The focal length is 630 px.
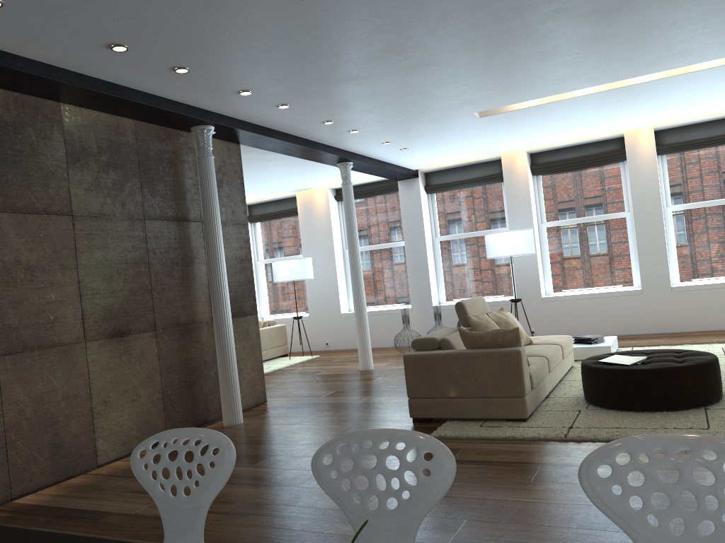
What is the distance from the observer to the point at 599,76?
6.18 meters

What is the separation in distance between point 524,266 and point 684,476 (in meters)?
8.87

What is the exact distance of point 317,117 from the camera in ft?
21.5

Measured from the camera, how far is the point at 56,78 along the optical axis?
4456mm

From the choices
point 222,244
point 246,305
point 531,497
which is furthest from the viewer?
point 246,305

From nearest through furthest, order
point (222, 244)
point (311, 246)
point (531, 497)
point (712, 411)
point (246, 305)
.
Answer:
1. point (531, 497)
2. point (712, 411)
3. point (222, 244)
4. point (246, 305)
5. point (311, 246)

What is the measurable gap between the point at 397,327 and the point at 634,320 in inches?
151

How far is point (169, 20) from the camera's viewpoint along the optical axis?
12.8ft

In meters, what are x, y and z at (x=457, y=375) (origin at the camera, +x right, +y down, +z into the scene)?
(0.77, 0.84, 5.10)

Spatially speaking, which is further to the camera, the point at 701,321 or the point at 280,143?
the point at 701,321

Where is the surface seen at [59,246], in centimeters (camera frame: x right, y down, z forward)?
(-233, -19, 483)

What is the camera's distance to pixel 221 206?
6.62 m

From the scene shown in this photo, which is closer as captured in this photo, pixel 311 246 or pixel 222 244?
pixel 222 244

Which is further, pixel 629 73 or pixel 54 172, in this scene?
pixel 629 73

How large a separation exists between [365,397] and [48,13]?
456cm

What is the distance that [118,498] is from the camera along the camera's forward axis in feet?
13.5

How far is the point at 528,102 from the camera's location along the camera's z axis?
7102 millimetres

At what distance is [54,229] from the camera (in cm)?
480

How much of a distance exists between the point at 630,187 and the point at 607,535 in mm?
7473

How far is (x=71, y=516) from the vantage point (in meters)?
3.86

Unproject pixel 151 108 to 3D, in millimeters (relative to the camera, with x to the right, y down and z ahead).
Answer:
(-1793, -1385, 5327)

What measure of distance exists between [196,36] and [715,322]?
26.2 ft

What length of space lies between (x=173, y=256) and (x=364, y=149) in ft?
11.4
